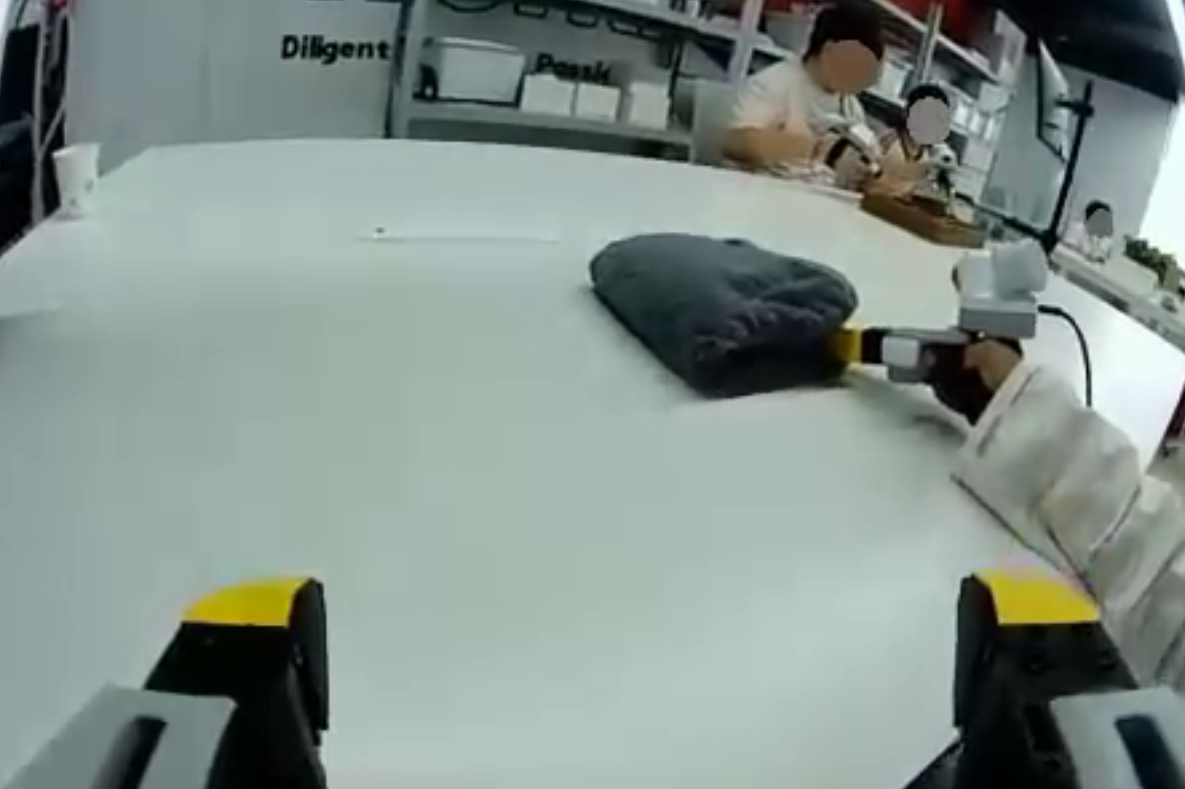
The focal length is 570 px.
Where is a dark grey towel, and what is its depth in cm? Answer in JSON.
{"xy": [736, 316], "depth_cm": 39.6}
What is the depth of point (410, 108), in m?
2.017
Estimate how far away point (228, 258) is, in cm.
41.7
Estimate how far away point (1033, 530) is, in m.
0.293
